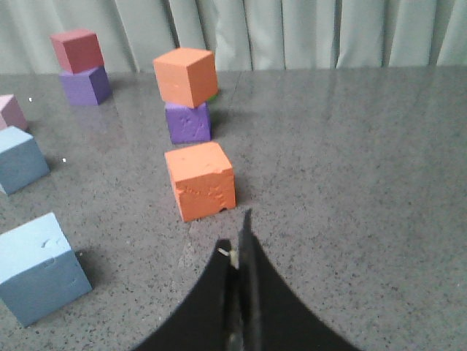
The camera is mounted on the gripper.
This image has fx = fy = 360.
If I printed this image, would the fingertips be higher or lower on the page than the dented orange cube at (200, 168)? Lower
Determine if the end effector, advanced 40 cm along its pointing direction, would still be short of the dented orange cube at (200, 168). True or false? False
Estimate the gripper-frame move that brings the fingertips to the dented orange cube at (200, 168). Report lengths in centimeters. left: 3.8, then down: 6.4, then forward: 25.7
